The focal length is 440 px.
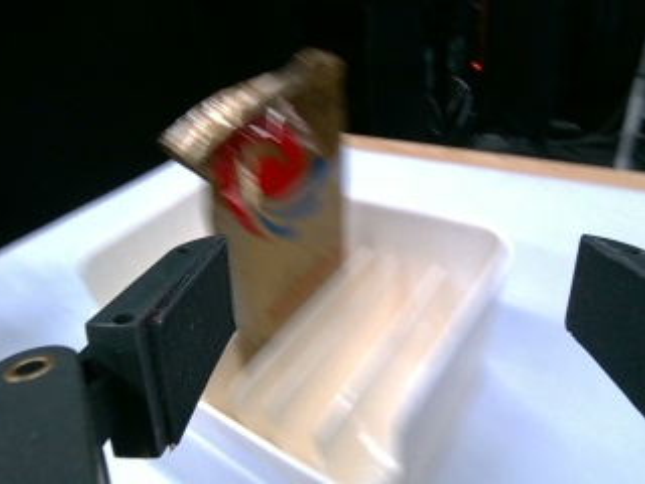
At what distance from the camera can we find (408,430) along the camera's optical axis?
157 millimetres

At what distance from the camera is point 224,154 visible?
17.7cm

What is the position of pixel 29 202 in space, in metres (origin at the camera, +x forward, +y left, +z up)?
(1.027, 0.645, 0.087)

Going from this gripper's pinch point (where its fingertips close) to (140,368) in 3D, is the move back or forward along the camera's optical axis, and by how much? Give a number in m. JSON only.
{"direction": "back", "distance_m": 0.045}

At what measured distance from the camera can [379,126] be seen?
1542 mm

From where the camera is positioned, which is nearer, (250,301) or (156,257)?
(250,301)

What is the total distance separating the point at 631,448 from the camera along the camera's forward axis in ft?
0.677

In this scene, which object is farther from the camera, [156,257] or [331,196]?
[156,257]

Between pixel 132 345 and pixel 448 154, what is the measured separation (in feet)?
1.616

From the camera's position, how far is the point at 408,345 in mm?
234

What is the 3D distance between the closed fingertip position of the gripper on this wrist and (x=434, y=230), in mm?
147

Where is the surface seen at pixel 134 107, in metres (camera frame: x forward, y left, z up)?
(1.169, 0.479, 0.344)

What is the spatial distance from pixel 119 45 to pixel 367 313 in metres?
1.121

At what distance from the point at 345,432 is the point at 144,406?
0.149 m

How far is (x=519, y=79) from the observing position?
1.633 meters

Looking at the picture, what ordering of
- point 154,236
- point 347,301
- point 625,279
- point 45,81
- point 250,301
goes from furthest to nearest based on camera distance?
point 45,81 > point 154,236 > point 347,301 > point 250,301 > point 625,279

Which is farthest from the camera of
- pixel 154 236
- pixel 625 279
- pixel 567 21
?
pixel 567 21

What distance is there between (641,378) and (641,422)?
7.70 inches

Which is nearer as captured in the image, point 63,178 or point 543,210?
point 543,210

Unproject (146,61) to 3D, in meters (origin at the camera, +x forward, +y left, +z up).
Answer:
(1.167, 0.449, 0.464)

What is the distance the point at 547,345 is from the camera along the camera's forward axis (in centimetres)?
26.5

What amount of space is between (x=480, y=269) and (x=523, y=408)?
8.2 centimetres

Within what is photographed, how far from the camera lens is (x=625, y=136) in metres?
1.392

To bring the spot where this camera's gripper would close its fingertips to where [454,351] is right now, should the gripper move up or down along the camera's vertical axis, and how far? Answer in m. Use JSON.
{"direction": "down", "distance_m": 0.039}

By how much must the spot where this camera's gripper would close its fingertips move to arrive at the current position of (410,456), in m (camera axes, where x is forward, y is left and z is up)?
(0.060, -0.016, -0.079)

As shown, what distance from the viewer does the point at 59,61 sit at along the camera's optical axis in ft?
3.321

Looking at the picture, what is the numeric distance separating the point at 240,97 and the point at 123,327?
13.4 cm
